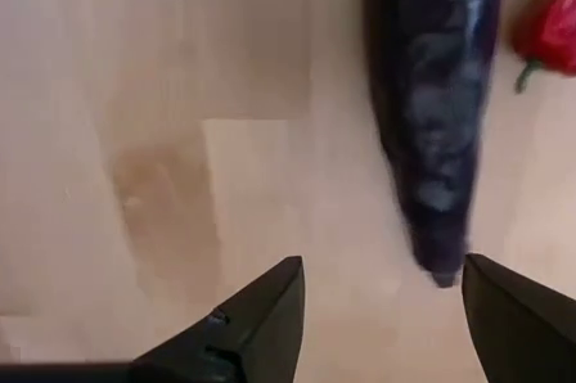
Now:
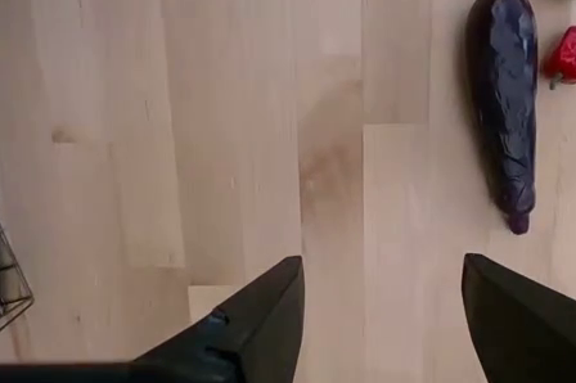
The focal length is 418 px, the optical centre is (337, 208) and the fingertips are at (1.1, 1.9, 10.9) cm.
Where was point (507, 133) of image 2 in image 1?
[429, 163]
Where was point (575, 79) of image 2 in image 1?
[571, 65]
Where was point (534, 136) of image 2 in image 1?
[475, 170]
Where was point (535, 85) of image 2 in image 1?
[486, 87]
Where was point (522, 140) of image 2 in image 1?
[454, 178]
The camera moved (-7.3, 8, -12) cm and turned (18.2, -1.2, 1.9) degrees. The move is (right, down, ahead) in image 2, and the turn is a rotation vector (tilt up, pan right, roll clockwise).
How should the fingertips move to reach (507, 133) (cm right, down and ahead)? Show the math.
Same point in image 1: (429, 163)
Lens distortion: small
Corrected for the turn = (429, 163) rotated by (-18.2, 1.2, -1.9) degrees = (440, 294)
Shift in y = 294 - 133 = 161 px
Pixels from centre = 294 - 208 = 86 px
Depth = (focal length * move down - pixels from centre * move ahead) / shift = (418 * 8 - 86 * (-12)) / 161 = (3344 - (-1032)) / 161 = 4376 / 161 = 27.2 cm
Right of the camera = (x - centre x) * depth / focal length = (507 - 337) * 27.2 / 418 = 11.1 cm
Down from the camera = (y - centre y) * depth / focal length = (133 - 208) * 27.2 / 418 = -4.9 cm
Offset = (right, down, depth) - fingertips = (11.1, -4.9, 27.2) - (1.1, 1.9, 10.9) = (10.0, -6.8, 16.3) cm
Is that point where the fingertips would close? no
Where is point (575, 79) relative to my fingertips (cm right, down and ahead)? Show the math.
Same point in image 1: (571, 65)
Lens distortion: small
Corrected for the turn = (571, 65) rotated by (-18.2, 1.2, -1.9) degrees = (566, 195)
Shift in y = 195 - 79 = 116 px
Pixels from centre = 195 - 208 = -13 px
Depth = (focal length * move down - pixels from centre * move ahead) / shift = (418 * 8 - (-13) * (-12)) / 116 = (3344 - 156) / 116 = 3188 / 116 = 27.5 cm
Right of the camera ~ 15.9 cm
Down from the camera ~ -8.6 cm
Offset = (right, down, depth) - fingertips = (15.9, -8.6, 27.5) - (1.1, 1.9, 10.9) = (14.8, -10.5, 16.6) cm
Is that point where the fingertips would close? no
